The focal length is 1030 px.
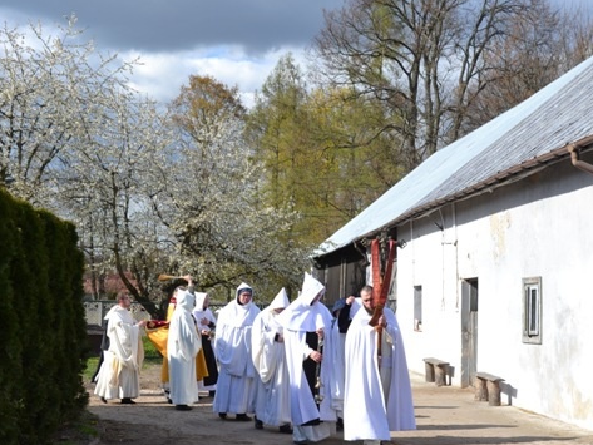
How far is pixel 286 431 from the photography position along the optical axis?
1350 cm

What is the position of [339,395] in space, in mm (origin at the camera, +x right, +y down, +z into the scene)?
(515, 2090, 12451)

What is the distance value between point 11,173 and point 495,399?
13.9 m

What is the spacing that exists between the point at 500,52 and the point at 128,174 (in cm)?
1936

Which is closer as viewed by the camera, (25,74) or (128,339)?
(128,339)

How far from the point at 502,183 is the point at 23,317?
9526 millimetres

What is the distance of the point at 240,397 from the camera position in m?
14.9

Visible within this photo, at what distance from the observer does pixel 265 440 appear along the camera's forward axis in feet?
41.6

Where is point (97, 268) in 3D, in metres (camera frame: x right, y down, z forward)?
(-5.23, 1.22, 27.20)

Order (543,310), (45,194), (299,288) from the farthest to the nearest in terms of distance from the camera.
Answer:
1. (299,288)
2. (45,194)
3. (543,310)

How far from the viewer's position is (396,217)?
24.3 meters

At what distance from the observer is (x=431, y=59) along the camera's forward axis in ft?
132

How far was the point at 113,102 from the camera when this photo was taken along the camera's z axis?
27.0m

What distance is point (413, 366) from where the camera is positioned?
24649mm

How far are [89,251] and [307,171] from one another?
681 inches

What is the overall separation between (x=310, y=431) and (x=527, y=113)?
13648mm

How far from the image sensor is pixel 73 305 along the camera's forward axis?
12535mm

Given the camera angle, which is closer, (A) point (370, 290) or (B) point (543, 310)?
(A) point (370, 290)

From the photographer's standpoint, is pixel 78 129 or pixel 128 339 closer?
pixel 128 339

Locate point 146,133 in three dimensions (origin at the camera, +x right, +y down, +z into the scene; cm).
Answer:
(-393, -233, 2705)

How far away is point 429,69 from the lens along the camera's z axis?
1587 inches

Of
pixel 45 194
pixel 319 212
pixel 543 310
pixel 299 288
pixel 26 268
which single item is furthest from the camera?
pixel 319 212

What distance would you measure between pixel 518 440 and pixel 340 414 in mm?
2197
